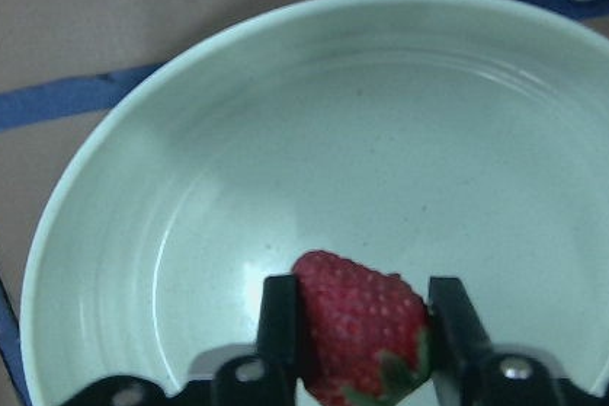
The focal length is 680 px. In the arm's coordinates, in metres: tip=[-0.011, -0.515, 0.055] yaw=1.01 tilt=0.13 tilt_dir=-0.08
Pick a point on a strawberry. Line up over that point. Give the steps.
Strawberry: at (365, 315)
Spot straight below the gripper: (365, 317)
Error right in the image ≈ -0.001 m
Error up in the image ≈ 0.010 m
Image right, in the arm's axes = (cos(yaw), sin(yaw)) = (cos(1.01), sin(1.01)) = (0.532, 0.847)
Image up, in the arm's axes = (-sin(yaw), cos(yaw)) = (-0.847, 0.532)
Move = error right · image right + error up · image up = -0.001 · (0.532, 0.847) + 0.010 · (-0.847, 0.532) = (-0.009, 0.004) m
Goal = tip + move = (-0.011, -0.515) + (-0.009, 0.004) = (-0.020, -0.511) m
Distance to move = √((-0.009)² + 0.004²) = 0.010 m
Lined up to begin with (within 0.02 m)? 0.010 < 0.02, so yes
